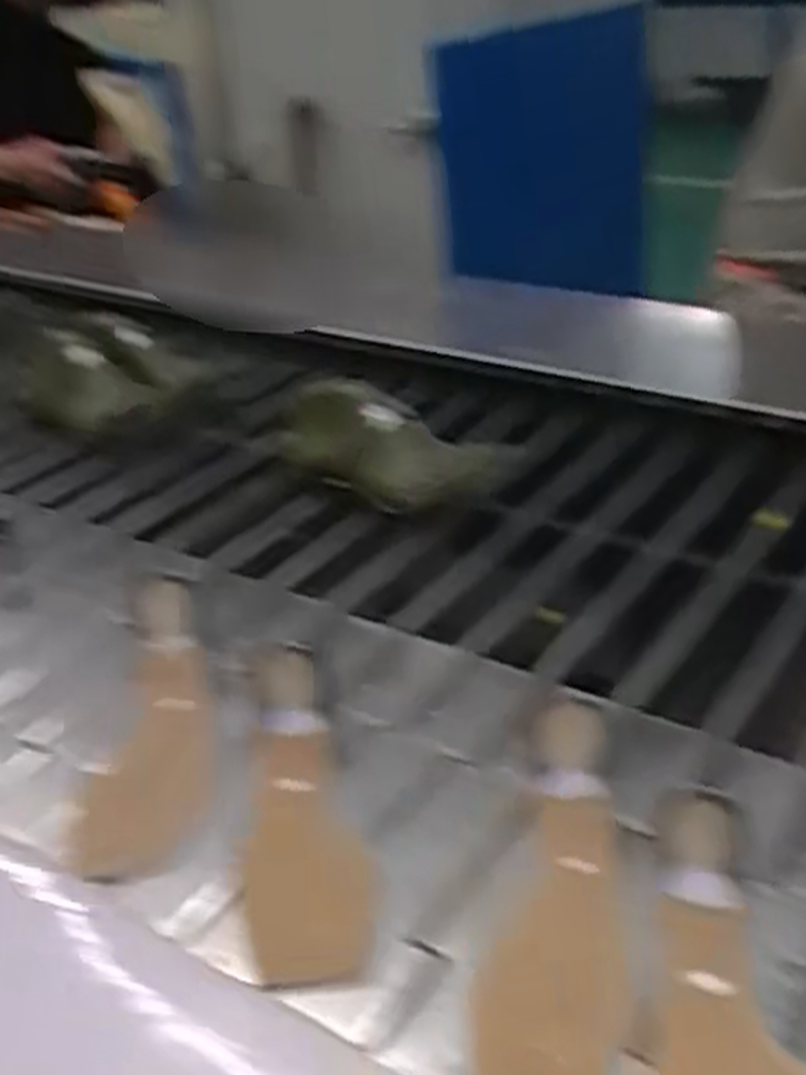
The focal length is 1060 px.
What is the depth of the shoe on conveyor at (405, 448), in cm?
100.6
